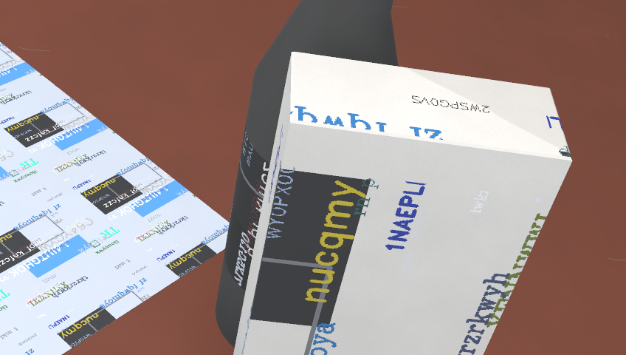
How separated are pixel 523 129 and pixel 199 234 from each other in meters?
0.23

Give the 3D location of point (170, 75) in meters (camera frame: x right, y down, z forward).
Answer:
(-0.088, -0.063, 0.605)

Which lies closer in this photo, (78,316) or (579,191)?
(78,316)

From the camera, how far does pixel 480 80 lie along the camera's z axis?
0.34 m

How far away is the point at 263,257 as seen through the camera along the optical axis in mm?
349

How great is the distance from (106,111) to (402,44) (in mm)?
217

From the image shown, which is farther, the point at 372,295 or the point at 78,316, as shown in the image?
the point at 78,316

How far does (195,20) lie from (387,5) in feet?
1.06

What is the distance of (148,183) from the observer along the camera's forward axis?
530mm

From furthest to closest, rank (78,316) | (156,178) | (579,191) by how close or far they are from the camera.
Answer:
(579,191), (156,178), (78,316)

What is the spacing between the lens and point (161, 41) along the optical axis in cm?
63.0

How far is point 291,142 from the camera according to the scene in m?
0.31

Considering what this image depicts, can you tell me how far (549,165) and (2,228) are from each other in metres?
0.29

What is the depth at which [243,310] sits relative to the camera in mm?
419

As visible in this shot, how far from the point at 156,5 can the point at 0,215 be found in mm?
219

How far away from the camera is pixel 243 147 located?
15.81 inches

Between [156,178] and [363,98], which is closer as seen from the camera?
[363,98]

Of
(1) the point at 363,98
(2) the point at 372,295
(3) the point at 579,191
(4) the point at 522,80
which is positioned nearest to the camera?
(1) the point at 363,98

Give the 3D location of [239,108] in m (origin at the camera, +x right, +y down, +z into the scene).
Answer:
(-0.044, -0.042, 0.593)

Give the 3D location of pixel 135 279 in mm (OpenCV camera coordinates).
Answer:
(-86, 49, 478)

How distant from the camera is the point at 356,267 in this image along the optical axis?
353mm

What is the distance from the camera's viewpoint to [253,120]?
384mm

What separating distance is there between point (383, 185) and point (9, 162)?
0.27 metres
